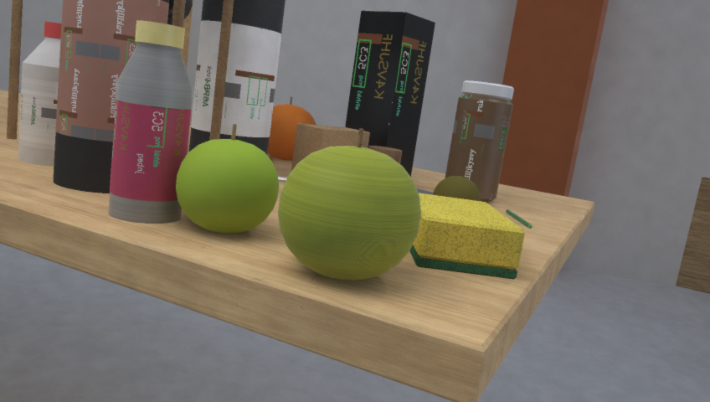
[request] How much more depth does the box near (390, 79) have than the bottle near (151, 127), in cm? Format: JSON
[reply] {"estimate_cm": 37.5}
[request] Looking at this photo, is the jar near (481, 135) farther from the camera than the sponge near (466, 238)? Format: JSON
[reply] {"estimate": true}
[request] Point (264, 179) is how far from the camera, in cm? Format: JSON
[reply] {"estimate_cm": 37.6}
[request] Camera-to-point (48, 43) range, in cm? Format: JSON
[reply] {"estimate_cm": 53.2}
